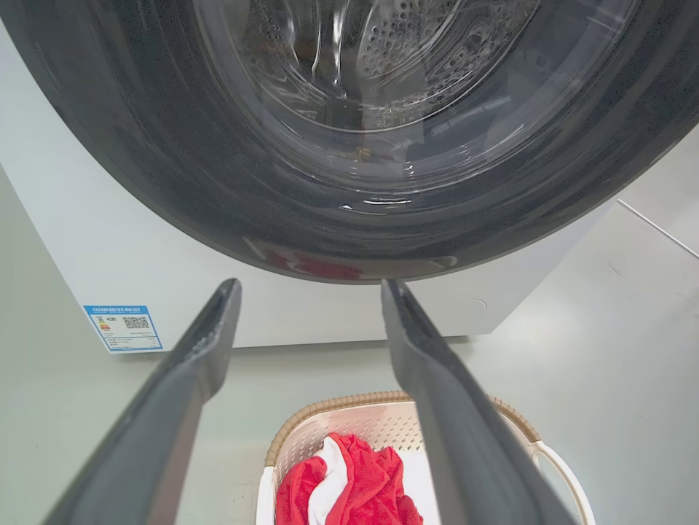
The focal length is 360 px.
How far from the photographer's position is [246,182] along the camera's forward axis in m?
0.292

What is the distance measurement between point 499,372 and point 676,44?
0.541 metres

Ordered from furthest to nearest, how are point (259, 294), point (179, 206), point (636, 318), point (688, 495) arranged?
point (636, 318) → point (688, 495) → point (259, 294) → point (179, 206)

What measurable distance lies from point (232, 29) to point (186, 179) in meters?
0.112

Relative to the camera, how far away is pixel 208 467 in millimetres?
418

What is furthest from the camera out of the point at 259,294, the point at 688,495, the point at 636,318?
the point at 636,318

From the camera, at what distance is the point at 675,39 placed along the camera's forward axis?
0.274 m

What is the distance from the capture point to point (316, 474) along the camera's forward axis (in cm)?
36.0

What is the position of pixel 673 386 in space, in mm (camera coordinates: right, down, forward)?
(675, 258, 762)

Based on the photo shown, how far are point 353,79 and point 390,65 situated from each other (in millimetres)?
33

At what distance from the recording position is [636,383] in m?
0.746

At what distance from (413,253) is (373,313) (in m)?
0.163

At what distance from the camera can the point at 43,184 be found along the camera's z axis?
26.6 cm

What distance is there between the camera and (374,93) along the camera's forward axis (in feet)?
1.060

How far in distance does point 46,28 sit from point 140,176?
10.1 cm

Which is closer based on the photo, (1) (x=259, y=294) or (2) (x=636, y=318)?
(1) (x=259, y=294)

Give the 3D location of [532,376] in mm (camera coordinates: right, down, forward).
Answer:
(347, 217, 691)

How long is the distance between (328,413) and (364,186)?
0.842 ft

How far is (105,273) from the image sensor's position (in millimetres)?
355

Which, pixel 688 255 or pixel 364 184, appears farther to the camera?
pixel 688 255

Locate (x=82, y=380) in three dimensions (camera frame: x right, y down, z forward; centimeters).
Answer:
(-36.9, 16.4, 43.6)

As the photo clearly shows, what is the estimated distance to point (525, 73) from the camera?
32.5 centimetres

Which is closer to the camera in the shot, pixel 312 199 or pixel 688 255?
pixel 312 199
